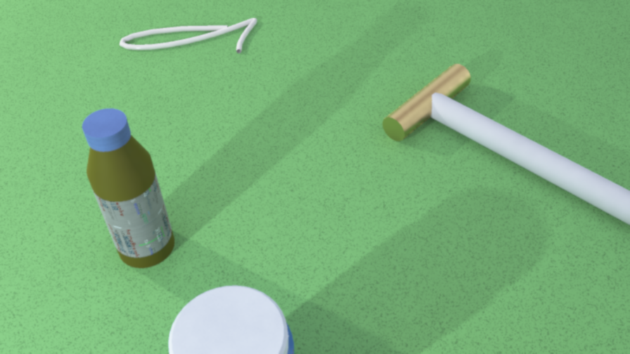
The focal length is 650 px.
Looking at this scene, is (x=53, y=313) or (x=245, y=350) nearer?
(x=245, y=350)

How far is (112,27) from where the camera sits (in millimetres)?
770

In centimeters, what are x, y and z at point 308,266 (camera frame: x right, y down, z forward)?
(-0.5, 7.3, 52.9)

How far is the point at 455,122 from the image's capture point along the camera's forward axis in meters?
0.619

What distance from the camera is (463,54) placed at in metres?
0.720

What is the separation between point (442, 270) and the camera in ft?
1.717

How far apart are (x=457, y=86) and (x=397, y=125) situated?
0.087 m

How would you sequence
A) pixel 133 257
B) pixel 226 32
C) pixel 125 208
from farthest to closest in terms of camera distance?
pixel 226 32 > pixel 133 257 > pixel 125 208

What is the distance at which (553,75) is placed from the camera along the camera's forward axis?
691 mm

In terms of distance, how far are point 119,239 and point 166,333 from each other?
3.22 inches

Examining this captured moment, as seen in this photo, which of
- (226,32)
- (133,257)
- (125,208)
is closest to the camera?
(125,208)

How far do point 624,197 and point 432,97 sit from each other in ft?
0.634

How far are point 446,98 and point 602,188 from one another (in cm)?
16.5

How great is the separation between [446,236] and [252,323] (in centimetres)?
22.6

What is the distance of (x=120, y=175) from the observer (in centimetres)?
45.8

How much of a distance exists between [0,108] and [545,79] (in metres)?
0.568

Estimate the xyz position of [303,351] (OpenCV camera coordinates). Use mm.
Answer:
(-8, 128, 477)

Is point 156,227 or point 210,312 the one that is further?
point 156,227

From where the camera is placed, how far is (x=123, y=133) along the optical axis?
445mm

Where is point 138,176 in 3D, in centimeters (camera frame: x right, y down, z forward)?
(-12.6, 0.0, 46.6)

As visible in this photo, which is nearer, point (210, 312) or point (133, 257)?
point (210, 312)

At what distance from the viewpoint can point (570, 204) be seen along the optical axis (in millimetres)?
568

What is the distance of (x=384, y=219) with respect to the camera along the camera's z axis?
22.09 inches
